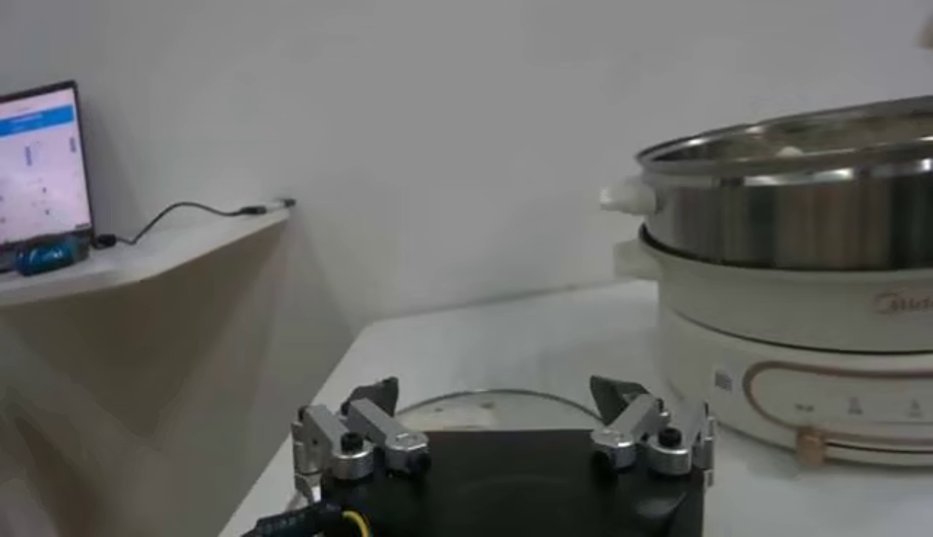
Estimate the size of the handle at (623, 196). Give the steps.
Physical size ≈ 4.6 cm
Edges: (601, 196), (656, 196)
Size in the image = 656 − 601 = 55 px
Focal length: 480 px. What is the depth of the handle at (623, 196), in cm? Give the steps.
Depth = focal length × physical size ÷ size in the image = 480 × 4.6 ÷ 55 = 40.1 cm
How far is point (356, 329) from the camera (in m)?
0.822
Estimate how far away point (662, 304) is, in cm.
42.3
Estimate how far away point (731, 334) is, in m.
0.350
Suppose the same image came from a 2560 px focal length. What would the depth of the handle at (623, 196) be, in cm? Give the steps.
Depth = focal length × physical size ÷ size in the image = 2560 × 4.6 ÷ 55 = 214.1 cm
